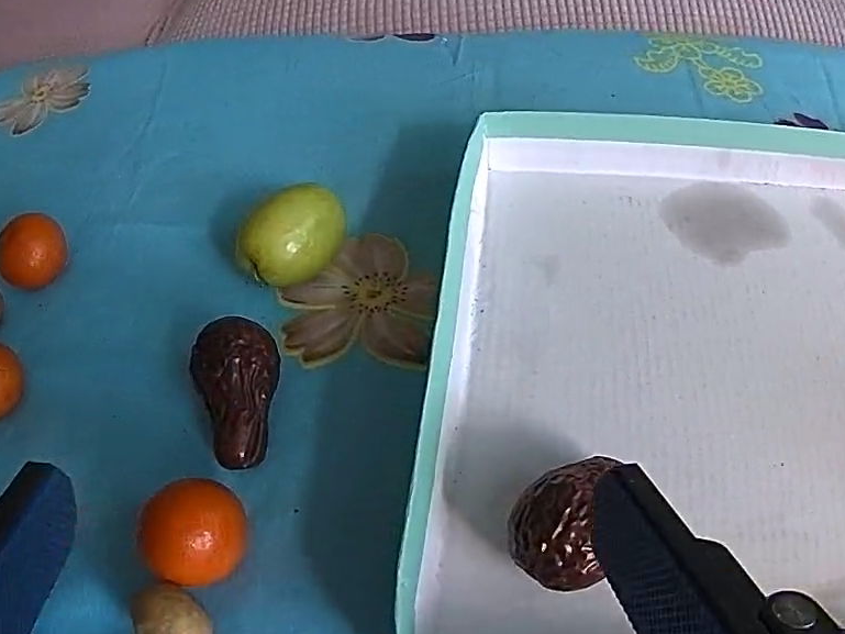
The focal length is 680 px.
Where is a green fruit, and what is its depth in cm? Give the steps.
Position in the image: (296, 230)
Opposite edges: (253, 275), (333, 195)
Size in pixels = √((333 - 253)² + (275 - 195)²) = 113 px
True size ≈ 4.7 cm
Distance from the camera = focal length · true size / size in pixels = 680 · 4.7 / 113 = 28.3 cm
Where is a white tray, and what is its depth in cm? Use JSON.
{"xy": [809, 324], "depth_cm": 21.4}
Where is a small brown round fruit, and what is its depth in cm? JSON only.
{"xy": [174, 626], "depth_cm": 17.9}
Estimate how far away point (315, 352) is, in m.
0.26
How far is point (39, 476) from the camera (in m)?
0.10
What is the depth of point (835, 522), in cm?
16.5
